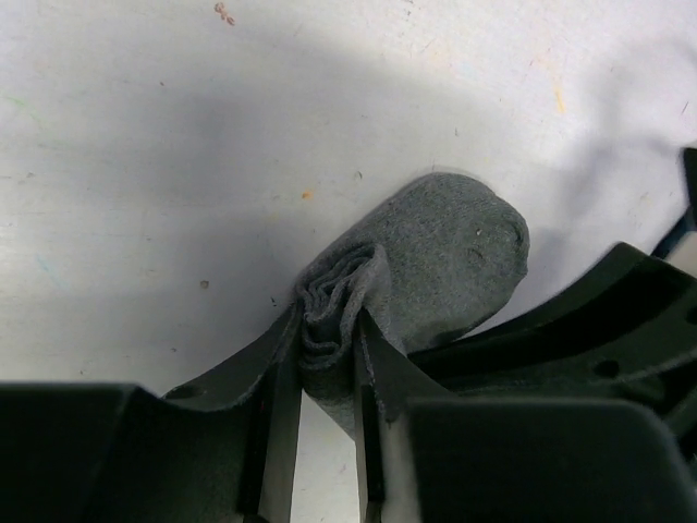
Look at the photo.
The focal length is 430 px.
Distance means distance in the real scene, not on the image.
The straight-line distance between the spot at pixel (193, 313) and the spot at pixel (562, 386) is 13 cm.
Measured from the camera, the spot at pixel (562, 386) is 15 cm away.
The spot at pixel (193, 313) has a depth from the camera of 13 cm.
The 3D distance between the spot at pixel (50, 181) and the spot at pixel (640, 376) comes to 18 cm.
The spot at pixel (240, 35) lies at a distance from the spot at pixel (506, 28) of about 11 cm.
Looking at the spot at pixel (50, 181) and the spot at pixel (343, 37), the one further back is the spot at pixel (343, 37).
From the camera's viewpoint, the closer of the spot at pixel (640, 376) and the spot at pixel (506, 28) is the spot at pixel (640, 376).
